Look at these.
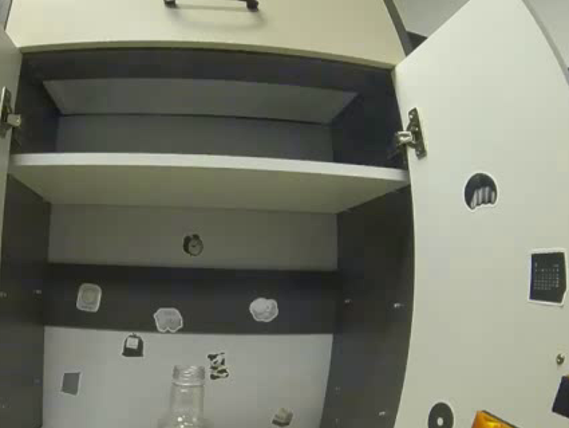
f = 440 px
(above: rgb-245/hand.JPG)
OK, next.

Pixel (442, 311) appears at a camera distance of 429 mm.
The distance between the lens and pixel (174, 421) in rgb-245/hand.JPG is 392 mm.
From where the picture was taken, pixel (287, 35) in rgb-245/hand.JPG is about 500 mm away.
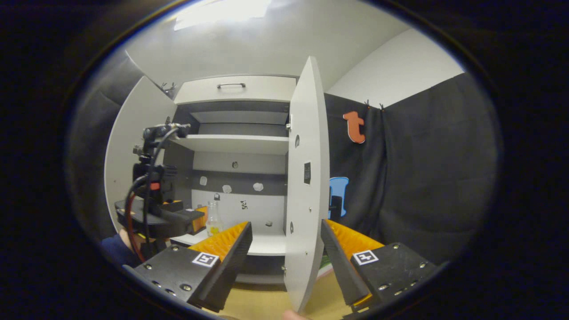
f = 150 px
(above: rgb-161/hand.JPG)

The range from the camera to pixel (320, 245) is 184 mm.
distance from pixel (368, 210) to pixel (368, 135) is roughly 603 mm
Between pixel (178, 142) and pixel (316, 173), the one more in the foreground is pixel (316, 173).
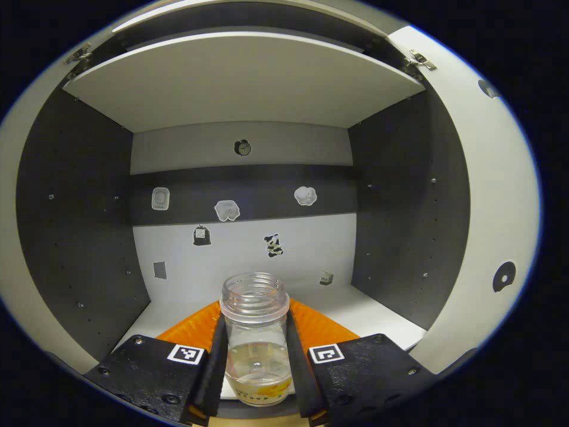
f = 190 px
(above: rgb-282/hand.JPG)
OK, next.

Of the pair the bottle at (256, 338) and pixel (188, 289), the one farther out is pixel (188, 289).
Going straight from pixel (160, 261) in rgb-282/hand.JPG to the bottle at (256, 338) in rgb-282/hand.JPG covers 309 mm.
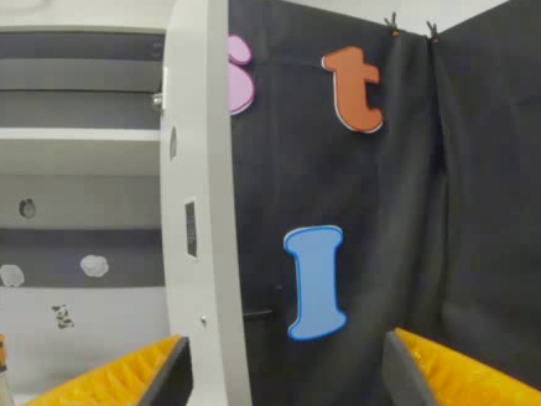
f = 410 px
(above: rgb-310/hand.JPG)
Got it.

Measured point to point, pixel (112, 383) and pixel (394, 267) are 915 mm apart.
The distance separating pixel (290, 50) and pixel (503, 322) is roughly 926 mm.
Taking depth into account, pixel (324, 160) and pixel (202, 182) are 731 mm apart.
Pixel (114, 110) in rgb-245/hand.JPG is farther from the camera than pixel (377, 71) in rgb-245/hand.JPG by 100 mm.
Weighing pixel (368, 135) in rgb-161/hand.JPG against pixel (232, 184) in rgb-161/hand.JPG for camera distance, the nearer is pixel (232, 184) in rgb-161/hand.JPG.
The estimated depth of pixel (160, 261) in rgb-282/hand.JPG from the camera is 304 mm.
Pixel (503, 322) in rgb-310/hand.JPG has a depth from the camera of 792 mm.
